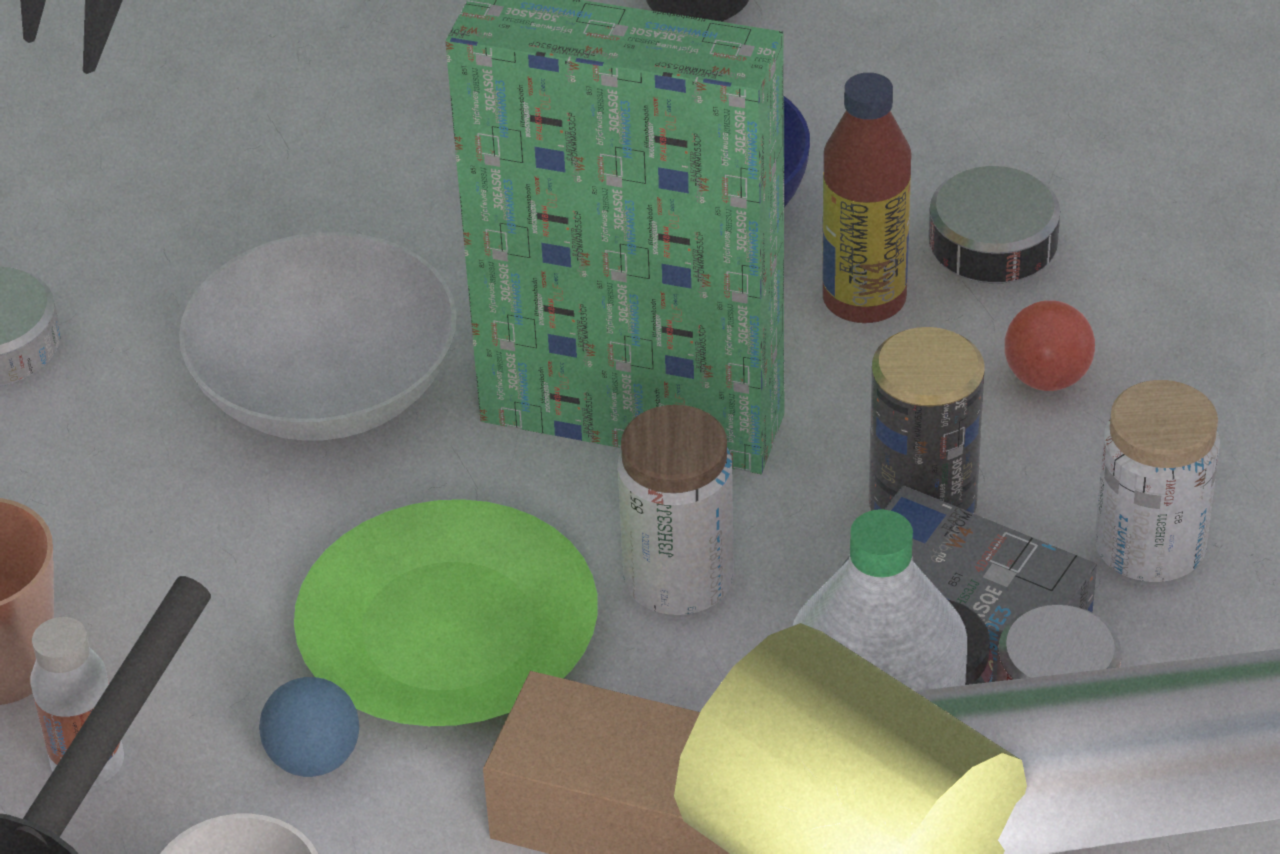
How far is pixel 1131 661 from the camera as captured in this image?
6.456 ft

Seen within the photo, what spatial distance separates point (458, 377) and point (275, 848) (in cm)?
45.3

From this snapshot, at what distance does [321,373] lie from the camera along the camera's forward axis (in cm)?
215.6

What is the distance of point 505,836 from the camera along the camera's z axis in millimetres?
1883

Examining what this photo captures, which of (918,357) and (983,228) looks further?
(983,228)

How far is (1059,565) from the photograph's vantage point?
6.373 feet

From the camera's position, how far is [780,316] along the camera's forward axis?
6.725ft

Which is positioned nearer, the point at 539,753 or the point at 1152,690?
the point at 1152,690

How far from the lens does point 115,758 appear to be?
192.6 cm

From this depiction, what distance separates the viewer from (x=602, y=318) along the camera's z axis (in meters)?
2.029

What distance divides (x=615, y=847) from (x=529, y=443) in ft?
1.123

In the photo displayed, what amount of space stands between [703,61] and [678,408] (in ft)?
0.677

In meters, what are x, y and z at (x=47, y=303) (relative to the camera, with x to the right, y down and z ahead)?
(-0.380, -0.079, 2.166)

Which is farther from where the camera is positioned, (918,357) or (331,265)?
(331,265)

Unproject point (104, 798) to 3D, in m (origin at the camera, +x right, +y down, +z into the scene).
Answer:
(-0.305, 0.211, 1.920)

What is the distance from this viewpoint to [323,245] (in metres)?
2.177

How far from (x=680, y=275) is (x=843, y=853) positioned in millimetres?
635
